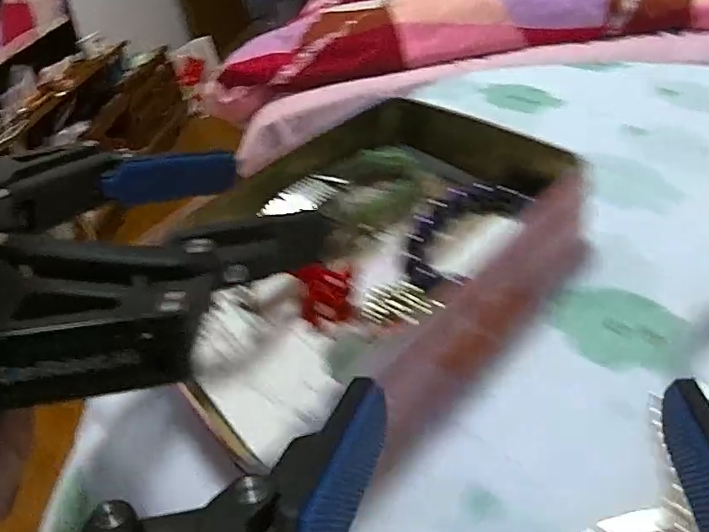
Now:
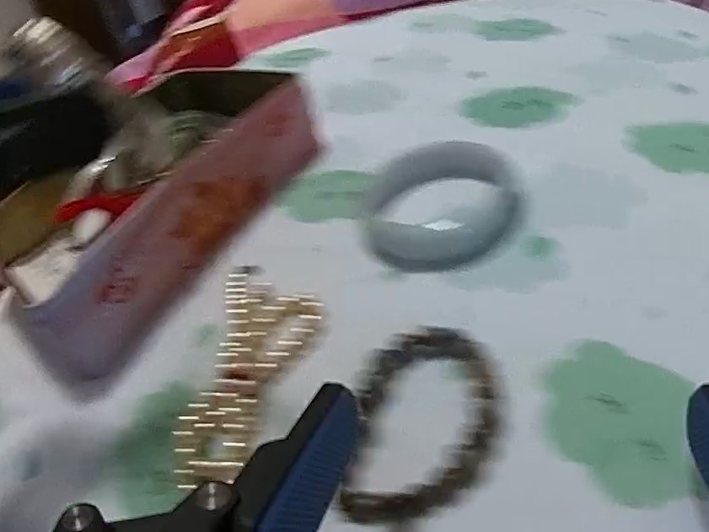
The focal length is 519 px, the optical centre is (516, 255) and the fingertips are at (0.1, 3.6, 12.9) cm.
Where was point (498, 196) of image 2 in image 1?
out of view
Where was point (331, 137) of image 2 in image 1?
[605, 238]
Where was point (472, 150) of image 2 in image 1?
out of view
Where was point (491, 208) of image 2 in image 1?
out of view
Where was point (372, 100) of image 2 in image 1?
[637, 189]
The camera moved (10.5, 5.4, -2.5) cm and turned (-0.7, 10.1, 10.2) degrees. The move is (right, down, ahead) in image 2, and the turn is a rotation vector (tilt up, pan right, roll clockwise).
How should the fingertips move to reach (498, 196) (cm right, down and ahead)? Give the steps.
Match in image 1: out of view, so can't triangulate
Depth by eye ≈ 21.0 cm
Right of the camera = (x - centre x) × depth / focal length = (498 - 516) × 21.0 / 519 = -0.7 cm
Down from the camera = (y - centre y) × depth / focal length = (196 - 255) × 21.0 / 519 = -2.4 cm
From the fingertips = (right, down, depth) - fingertips = (-0.7, -2.4, 21.0) - (0.1, 3.6, 12.9) = (-0.8, -6.0, 8.1) cm
Is that point where the fingertips would close? no
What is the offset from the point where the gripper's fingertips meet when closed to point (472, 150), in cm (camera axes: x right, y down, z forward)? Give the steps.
Match in image 1: out of view, so can't triangulate
Depth by eye ≈ 24.2 cm
Right of the camera = (x - centre x) × depth / focal length = (472 - 516) × 24.2 / 519 = -2.1 cm
Down from the camera = (y - centre y) × depth / focal length = (150 - 255) × 24.2 / 519 = -4.9 cm
From the fingertips = (right, down, depth) - fingertips = (-2.1, -4.9, 24.2) - (0.1, 3.6, 12.9) = (-2.2, -8.5, 11.3) cm
Is that point where the fingertips would close? no
